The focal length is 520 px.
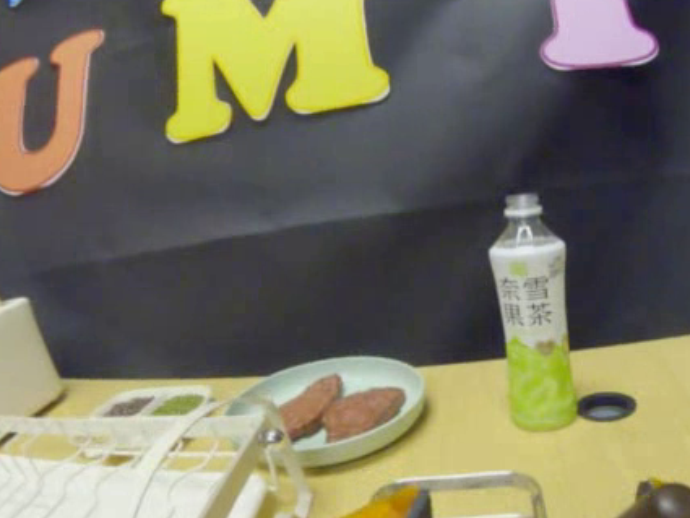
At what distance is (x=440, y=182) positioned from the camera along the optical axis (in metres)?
0.646

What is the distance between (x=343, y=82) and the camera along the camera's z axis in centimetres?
66.6

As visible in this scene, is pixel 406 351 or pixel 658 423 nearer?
pixel 658 423

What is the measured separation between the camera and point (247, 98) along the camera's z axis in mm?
705

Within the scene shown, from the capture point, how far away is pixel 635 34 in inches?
21.17

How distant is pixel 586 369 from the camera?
1.521 feet

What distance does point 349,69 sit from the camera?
662 mm

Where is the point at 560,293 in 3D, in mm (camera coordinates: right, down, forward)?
(156, 28, 356)

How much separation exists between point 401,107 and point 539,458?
1.651 ft

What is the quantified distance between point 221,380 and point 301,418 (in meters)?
0.264

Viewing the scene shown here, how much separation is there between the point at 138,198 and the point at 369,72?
1.321 ft

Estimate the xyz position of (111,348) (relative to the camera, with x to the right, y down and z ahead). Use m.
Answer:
(-0.416, 0.158, 0.819)

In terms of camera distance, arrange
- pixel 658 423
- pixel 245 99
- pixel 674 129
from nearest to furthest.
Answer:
pixel 658 423 → pixel 674 129 → pixel 245 99

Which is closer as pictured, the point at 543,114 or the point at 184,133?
the point at 543,114

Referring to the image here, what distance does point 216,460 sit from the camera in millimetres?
441

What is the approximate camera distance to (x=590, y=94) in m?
0.578

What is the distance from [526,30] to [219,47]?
437mm

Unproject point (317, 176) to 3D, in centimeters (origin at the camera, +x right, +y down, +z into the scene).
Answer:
(-4.1, -12.3, 68.9)

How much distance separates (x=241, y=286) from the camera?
0.737 meters

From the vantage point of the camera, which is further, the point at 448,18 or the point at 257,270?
the point at 257,270

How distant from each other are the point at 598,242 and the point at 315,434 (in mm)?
432

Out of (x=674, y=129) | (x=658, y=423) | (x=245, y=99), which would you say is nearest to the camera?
(x=658, y=423)

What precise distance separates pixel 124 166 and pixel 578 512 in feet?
2.582
